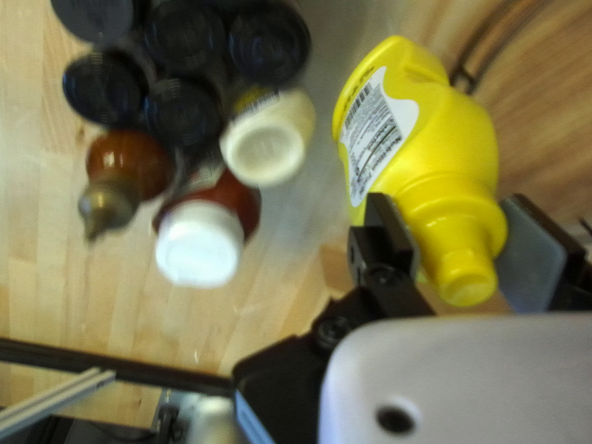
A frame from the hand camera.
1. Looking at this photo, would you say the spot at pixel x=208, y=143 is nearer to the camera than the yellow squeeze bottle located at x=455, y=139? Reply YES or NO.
NO
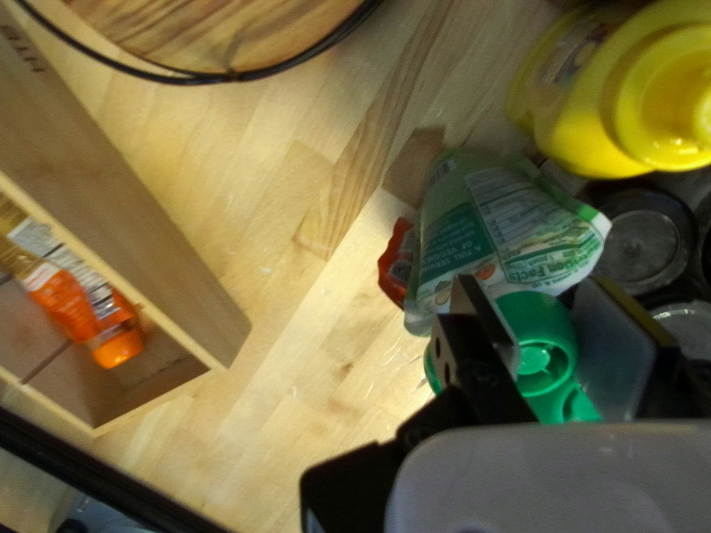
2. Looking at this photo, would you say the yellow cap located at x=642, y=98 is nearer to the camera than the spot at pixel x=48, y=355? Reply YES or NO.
YES
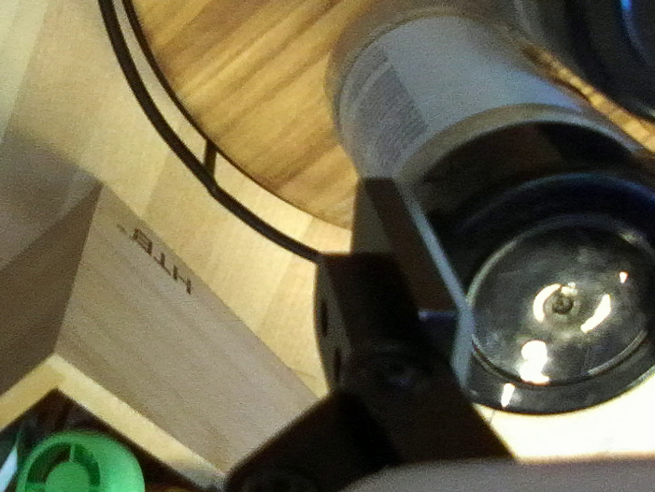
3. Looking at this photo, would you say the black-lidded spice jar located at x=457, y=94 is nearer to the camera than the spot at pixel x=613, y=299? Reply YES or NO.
NO
